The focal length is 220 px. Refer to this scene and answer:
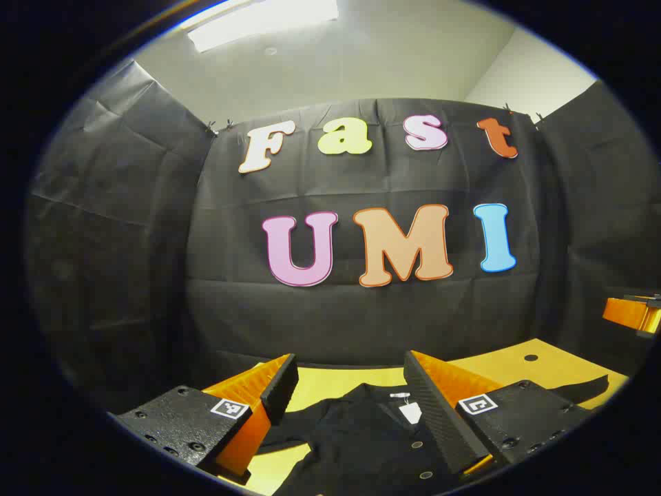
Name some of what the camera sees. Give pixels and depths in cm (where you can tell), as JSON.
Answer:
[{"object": "desk", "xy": [514, 361], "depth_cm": 41.0}, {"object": "black buttoned garment", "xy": [361, 441]}, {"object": "small white fabric tag", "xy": [410, 411], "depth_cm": 33.0}, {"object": "square white sticker", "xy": [229, 408]}]

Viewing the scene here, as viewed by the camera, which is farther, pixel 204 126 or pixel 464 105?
pixel 204 126

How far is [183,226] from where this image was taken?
822 millimetres

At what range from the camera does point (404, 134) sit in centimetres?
73.3

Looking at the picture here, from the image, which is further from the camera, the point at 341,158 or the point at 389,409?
the point at 341,158

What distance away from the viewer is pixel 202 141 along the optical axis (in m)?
0.917

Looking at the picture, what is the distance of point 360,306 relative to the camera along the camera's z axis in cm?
68.2

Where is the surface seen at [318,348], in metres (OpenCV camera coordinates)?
(-0.048, 0.399, 0.687)

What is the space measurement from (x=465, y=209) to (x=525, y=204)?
321 mm

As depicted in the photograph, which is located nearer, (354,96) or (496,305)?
(496,305)

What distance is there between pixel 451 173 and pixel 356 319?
2.246 ft

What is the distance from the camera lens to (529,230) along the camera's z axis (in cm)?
58.4

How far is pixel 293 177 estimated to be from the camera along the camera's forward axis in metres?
0.826

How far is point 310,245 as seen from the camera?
2.486 ft

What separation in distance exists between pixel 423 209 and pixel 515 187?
45.4 centimetres

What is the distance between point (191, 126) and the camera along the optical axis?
0.779 metres

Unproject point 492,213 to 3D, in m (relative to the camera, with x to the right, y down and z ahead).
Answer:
(0.578, -0.143, 0.617)

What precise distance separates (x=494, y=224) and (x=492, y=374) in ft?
1.873
